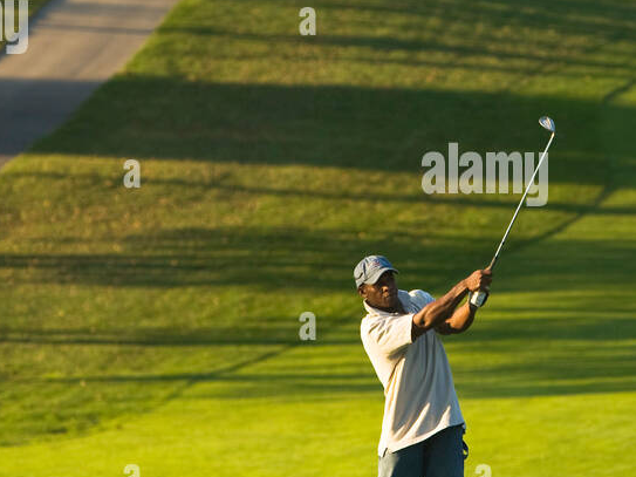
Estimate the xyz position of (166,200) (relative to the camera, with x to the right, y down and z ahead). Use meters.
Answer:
(-3.45, -0.86, 39.40)

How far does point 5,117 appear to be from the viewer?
147ft

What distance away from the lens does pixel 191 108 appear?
44.6 metres

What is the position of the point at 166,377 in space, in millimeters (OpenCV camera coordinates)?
(-2671, 2481, 30549)

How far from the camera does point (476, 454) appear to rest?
23.3 meters

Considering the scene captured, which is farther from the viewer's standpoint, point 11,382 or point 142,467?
point 11,382

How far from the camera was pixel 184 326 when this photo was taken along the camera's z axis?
3336 cm

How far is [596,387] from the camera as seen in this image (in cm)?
2680

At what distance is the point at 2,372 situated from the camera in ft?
102

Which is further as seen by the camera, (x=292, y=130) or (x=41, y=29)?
(x=41, y=29)

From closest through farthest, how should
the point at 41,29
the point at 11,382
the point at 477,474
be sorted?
the point at 477,474
the point at 11,382
the point at 41,29

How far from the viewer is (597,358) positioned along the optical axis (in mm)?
28587

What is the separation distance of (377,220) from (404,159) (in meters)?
3.72

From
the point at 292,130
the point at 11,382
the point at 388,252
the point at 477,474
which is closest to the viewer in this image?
the point at 477,474

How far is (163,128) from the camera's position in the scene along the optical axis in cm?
4336

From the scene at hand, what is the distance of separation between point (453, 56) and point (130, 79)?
9106 millimetres

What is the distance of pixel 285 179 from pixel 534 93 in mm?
8692

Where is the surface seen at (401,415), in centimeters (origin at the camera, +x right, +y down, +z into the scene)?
(58, 123, 1173)

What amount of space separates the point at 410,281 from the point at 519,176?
24.2 feet

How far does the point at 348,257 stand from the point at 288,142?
22.9ft

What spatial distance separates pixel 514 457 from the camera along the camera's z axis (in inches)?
902

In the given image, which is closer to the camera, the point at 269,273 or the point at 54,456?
the point at 54,456

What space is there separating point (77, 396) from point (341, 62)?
20.3 m
